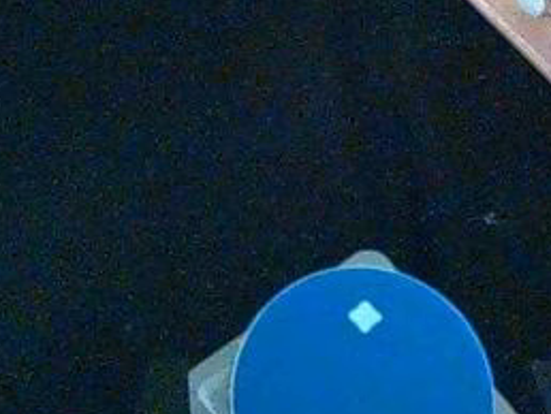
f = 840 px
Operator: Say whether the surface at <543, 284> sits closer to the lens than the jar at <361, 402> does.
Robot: no
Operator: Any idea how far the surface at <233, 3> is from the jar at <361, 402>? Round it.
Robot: ~0.16 meters
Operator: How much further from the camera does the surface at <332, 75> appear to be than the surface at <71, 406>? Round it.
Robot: ~0.04 meters
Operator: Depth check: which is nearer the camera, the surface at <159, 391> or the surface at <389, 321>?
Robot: the surface at <159, 391>
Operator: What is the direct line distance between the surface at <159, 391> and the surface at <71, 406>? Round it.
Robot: ~0.08 meters
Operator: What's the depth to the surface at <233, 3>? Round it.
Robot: ~0.28 meters
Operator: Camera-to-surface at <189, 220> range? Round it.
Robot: ~0.25 meters
